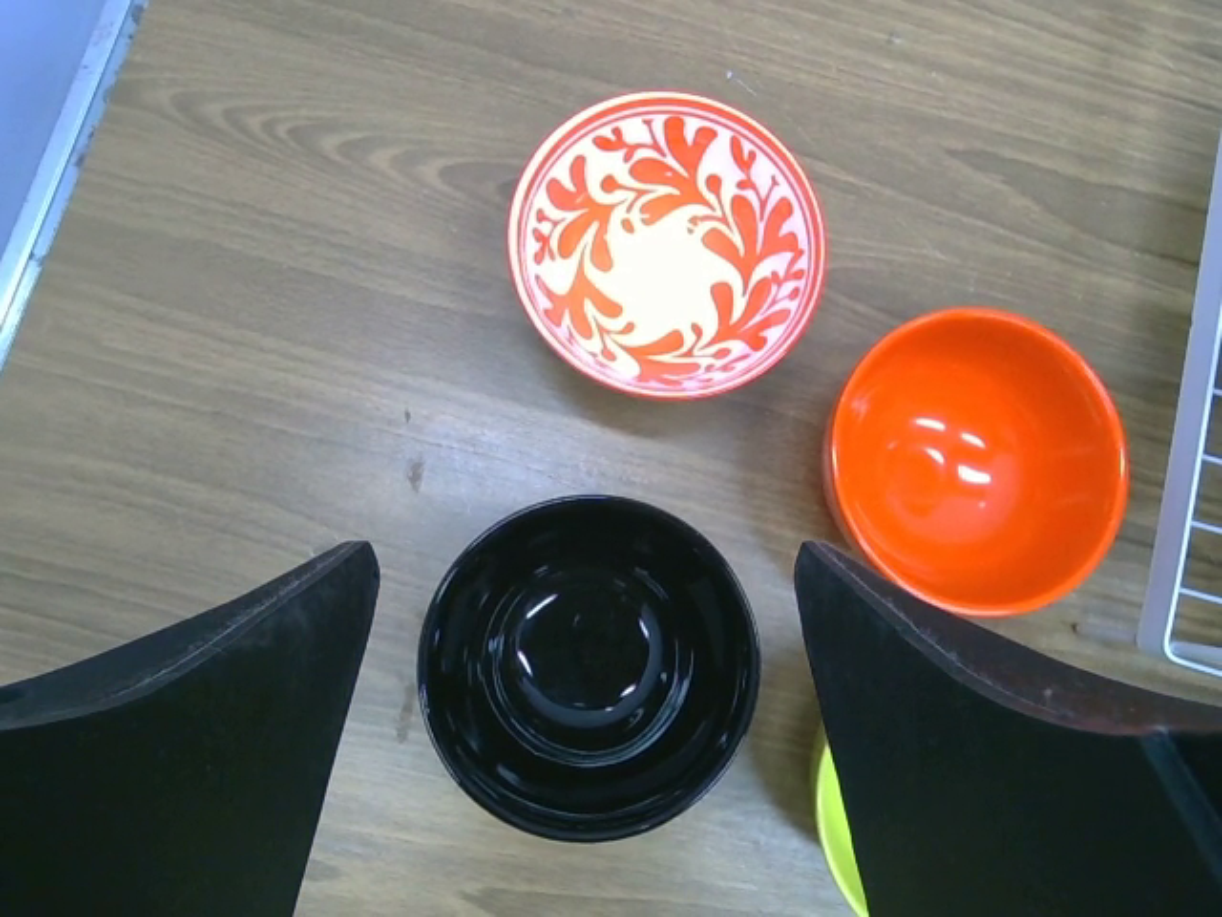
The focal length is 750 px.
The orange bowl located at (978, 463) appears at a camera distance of 29.7 centimetres.
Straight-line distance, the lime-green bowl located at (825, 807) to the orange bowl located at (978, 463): 14.5 centimetres.
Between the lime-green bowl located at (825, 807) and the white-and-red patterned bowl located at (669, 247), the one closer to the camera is the lime-green bowl.
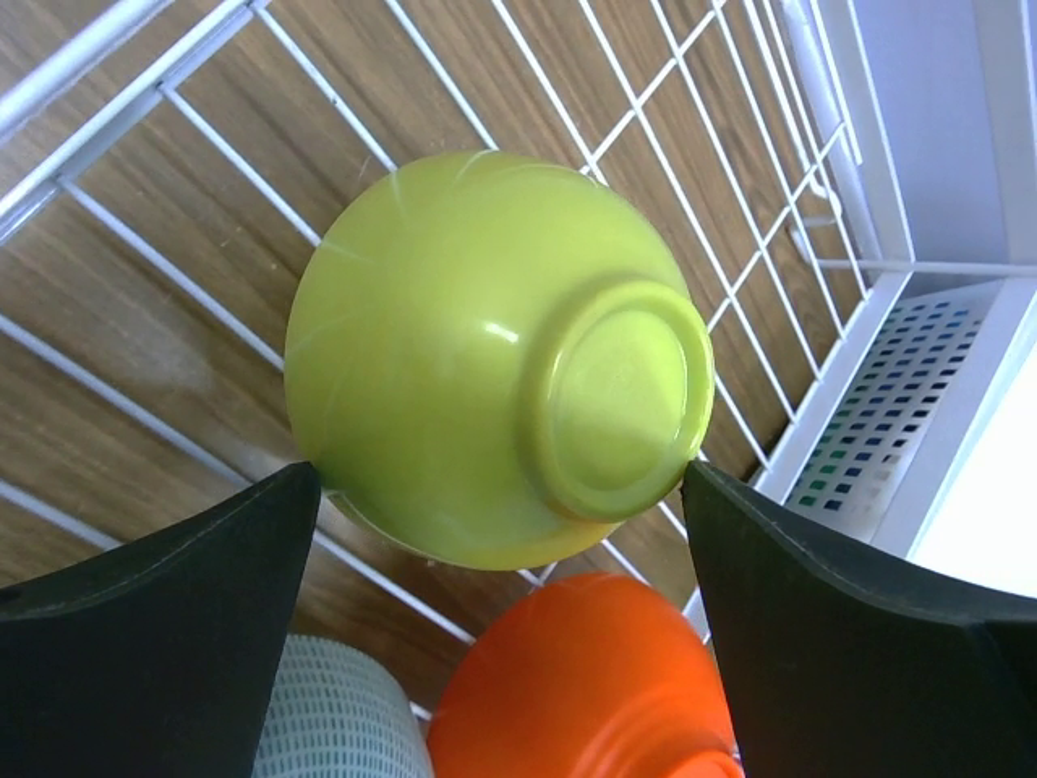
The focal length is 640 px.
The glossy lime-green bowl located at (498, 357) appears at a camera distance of 11.5 centimetres.
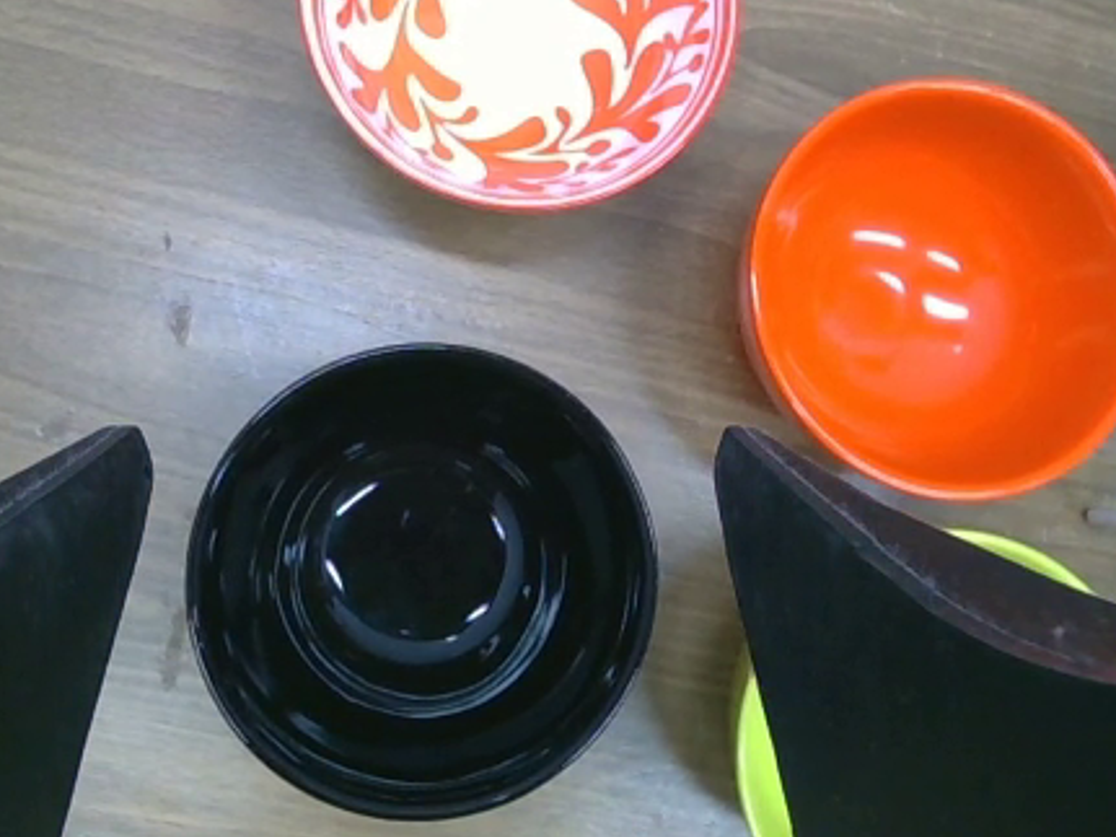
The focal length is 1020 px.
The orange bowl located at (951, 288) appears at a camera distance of 29.4 centimetres.
